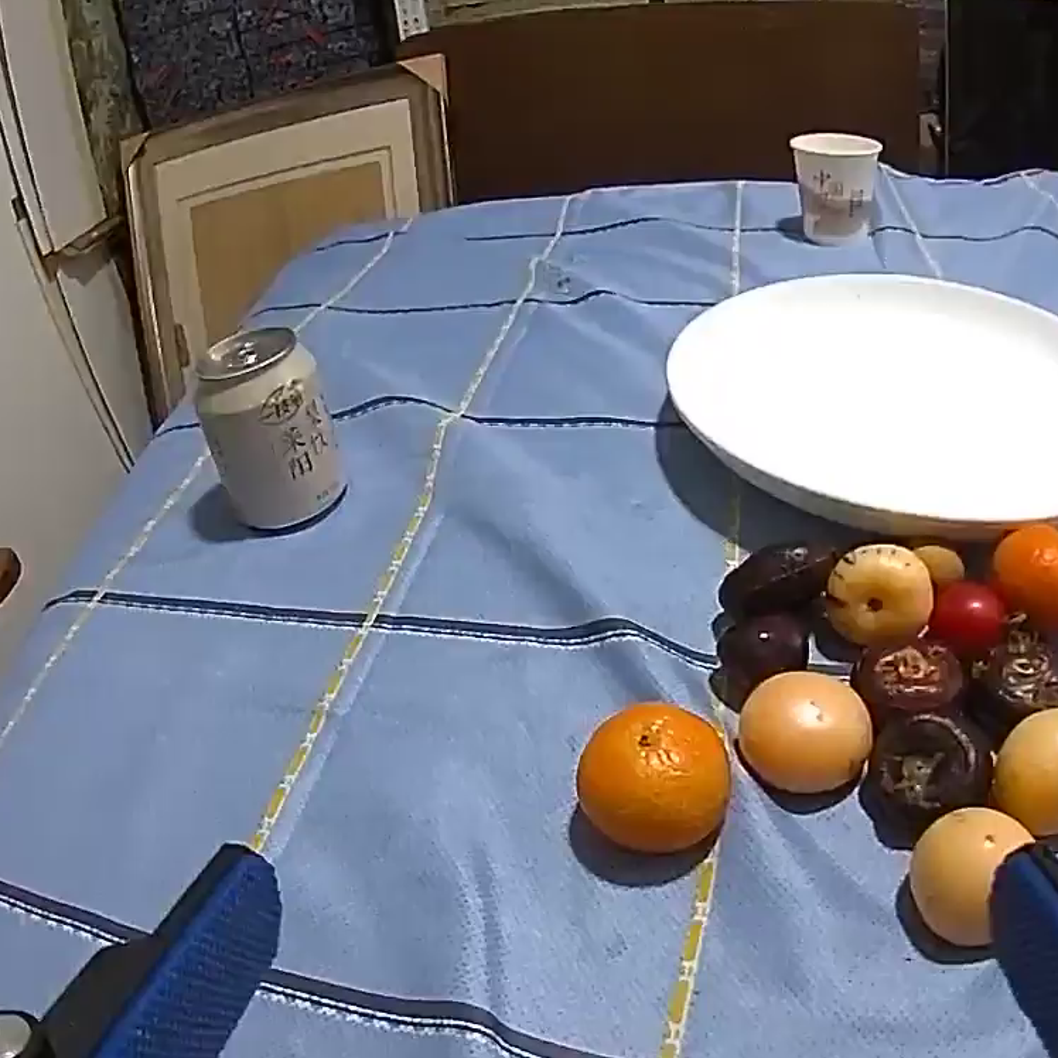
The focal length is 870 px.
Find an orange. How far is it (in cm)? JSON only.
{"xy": [657, 768], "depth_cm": 25.0}
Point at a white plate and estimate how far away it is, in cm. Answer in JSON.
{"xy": [900, 405], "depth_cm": 44.3}
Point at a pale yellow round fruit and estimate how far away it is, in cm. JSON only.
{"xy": [1057, 763], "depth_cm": 24.1}
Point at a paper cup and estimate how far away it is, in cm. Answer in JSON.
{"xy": [838, 169], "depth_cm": 59.2}
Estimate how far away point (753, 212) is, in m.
0.703
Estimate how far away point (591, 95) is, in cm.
129.1
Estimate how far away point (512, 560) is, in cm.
37.8
